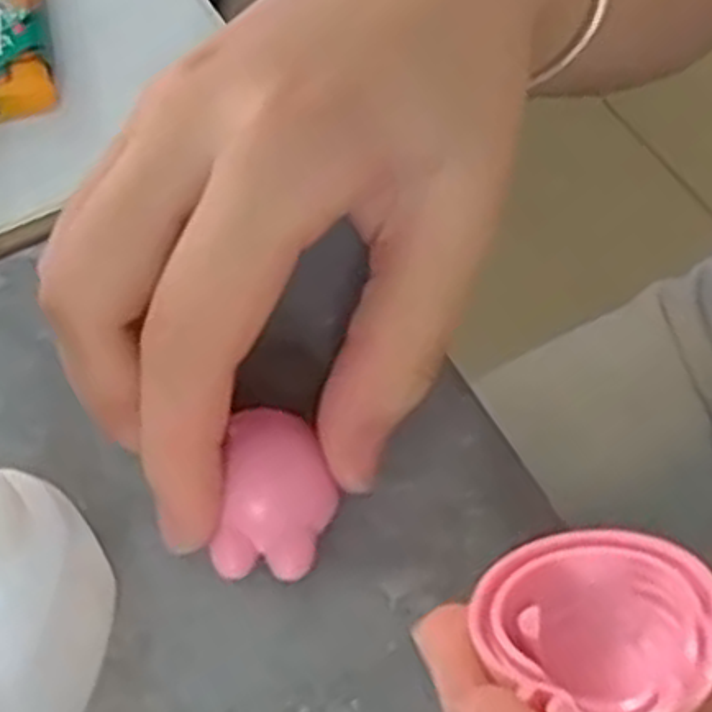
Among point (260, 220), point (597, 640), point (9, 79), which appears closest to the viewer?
point (597, 640)

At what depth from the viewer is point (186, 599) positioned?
212 mm

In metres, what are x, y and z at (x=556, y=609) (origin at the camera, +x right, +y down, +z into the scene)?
(0.026, 0.033, 0.155)

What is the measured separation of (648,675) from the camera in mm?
148

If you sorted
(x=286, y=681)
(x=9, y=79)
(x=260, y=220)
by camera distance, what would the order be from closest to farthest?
(x=260, y=220) < (x=286, y=681) < (x=9, y=79)

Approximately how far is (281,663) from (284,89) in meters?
0.10

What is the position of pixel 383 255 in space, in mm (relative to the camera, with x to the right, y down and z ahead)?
(5, -20, 217)

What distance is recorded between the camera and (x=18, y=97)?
0.907ft

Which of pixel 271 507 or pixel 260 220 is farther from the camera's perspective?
pixel 271 507

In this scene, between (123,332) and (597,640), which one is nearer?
(597,640)

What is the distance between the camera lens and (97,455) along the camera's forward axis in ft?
0.75

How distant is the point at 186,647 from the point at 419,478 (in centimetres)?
5.6

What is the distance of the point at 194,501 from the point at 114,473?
0.103ft

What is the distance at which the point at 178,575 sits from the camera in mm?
214

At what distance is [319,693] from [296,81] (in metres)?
0.11

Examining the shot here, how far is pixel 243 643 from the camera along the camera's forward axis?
0.21 m

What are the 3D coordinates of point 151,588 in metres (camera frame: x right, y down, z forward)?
(-0.039, 0.044, 0.213)

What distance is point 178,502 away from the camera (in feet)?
0.67

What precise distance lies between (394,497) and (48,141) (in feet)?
0.44

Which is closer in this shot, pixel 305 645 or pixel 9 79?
pixel 305 645

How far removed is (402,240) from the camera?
0.699ft

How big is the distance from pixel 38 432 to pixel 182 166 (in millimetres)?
74

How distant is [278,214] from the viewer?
0.18 m
